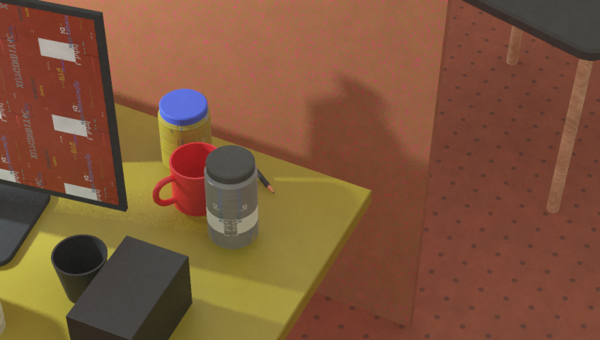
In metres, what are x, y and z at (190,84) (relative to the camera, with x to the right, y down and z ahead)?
(-0.208, -0.162, 2.189)

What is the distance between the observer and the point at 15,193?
174.8 cm

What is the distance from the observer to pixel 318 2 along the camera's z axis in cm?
192.1

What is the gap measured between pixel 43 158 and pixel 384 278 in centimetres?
91.0

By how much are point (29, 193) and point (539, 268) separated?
3.900ft

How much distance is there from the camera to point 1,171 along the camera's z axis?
1.63 meters

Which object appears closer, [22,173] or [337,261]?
[22,173]

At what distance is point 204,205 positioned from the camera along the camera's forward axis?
171.8 cm

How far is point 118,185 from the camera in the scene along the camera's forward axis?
5.171 feet

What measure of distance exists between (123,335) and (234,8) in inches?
29.97

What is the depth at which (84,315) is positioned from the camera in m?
1.46

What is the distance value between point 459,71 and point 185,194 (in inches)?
55.93

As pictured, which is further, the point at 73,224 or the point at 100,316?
the point at 73,224

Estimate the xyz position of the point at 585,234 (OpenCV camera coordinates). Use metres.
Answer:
(0.632, 0.143, 2.547)

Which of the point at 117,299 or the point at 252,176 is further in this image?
the point at 252,176

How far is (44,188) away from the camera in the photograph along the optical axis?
64.01 inches

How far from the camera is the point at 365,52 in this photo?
1.94 metres
